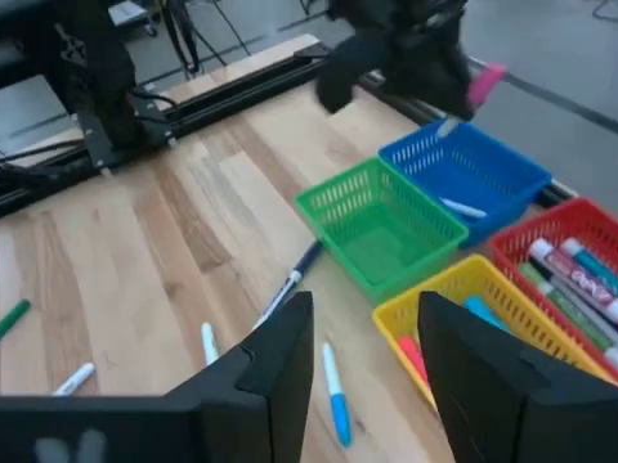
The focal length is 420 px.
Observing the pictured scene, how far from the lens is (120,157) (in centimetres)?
63.0

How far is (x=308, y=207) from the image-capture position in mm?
459

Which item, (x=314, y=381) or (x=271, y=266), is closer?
(x=314, y=381)

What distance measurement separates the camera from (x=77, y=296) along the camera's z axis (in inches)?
19.15

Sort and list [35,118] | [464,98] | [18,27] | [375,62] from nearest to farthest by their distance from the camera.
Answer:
[375,62], [464,98], [18,27], [35,118]

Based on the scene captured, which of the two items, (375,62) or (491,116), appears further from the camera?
(491,116)

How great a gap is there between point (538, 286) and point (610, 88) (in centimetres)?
214.4

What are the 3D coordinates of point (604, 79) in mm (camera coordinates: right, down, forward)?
(1475, -761, 2003)

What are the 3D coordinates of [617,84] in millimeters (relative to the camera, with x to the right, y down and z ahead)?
(1504, -719, 1954)

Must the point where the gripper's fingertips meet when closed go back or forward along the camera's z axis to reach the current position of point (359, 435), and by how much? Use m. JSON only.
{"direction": "forward", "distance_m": 0.222}

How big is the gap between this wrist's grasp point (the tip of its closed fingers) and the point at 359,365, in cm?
28.2

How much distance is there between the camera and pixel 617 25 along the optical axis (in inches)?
90.93

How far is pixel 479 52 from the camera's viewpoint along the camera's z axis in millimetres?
2366

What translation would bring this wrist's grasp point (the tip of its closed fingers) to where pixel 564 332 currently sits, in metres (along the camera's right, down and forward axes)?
(0.179, 0.058, 0.198)

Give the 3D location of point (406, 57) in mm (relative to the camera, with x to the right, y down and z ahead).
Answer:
(72, -129, 306)

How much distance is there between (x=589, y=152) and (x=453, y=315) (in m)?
1.998

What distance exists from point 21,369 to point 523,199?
1.738ft

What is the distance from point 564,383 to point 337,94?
269 mm

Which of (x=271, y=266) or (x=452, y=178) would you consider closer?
(x=271, y=266)

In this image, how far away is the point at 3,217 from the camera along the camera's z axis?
614mm

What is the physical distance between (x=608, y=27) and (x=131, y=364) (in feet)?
9.773

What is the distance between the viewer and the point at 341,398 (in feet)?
1.124

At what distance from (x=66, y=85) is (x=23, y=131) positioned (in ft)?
8.016

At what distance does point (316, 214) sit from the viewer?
46.8 centimetres

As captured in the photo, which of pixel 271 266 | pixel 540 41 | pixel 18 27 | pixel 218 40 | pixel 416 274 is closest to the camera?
pixel 416 274

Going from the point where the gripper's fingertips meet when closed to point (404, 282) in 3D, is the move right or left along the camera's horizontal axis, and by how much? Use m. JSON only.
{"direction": "right", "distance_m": 0.070}

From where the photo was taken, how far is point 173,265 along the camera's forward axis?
1.617ft
